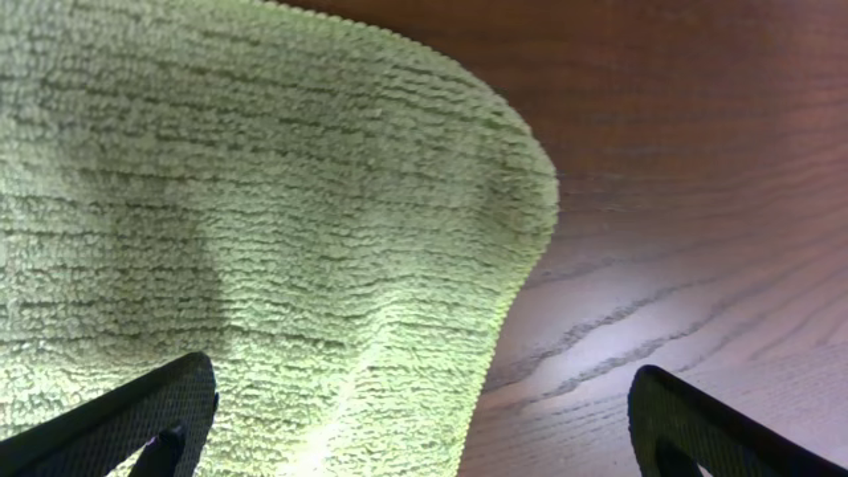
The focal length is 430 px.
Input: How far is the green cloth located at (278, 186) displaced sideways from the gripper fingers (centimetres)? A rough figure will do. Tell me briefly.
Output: Approximately 3 centimeters to the left.
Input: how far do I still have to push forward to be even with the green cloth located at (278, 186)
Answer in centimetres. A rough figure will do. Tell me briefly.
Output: Roughly 3 centimeters ahead of the tips.
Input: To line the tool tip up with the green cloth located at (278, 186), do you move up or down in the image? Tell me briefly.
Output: Up, in the camera frame.
